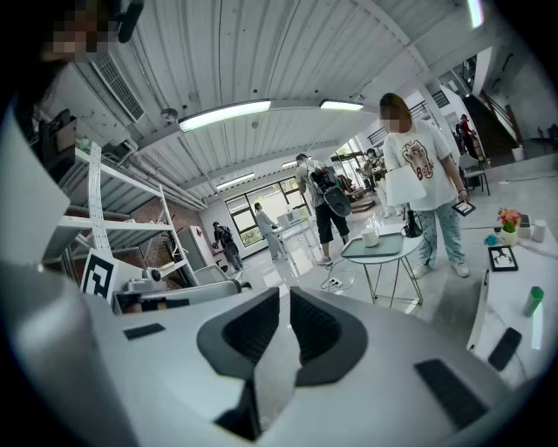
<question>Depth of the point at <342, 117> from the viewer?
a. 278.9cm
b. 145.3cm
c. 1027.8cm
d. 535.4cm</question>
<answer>a</answer>
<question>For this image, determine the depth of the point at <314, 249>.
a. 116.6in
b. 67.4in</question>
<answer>a</answer>
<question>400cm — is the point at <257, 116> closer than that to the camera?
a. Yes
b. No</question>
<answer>a</answer>
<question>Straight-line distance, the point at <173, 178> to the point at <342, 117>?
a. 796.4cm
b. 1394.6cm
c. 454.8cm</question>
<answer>c</answer>
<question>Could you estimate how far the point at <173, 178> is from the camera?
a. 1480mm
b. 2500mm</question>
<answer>b</answer>
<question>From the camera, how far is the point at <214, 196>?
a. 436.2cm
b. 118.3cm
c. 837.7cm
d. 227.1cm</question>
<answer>a</answer>
